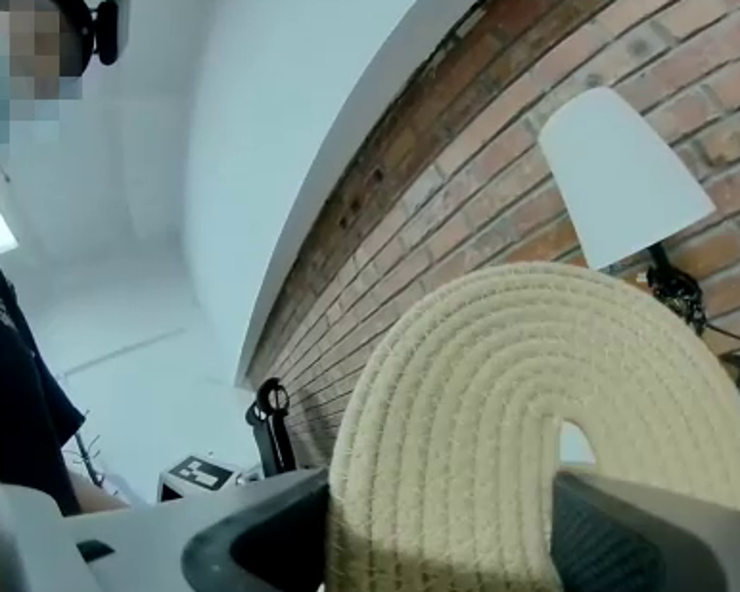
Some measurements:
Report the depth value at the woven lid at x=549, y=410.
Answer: 8 centimeters
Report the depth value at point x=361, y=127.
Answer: 60 centimeters
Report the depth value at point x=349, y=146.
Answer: 65 centimeters
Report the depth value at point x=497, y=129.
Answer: 44 centimeters
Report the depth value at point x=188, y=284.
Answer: 289 centimeters
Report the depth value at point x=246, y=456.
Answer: 223 centimeters
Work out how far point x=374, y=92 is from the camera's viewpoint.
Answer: 52 centimeters
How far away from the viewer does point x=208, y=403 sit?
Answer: 238 centimeters
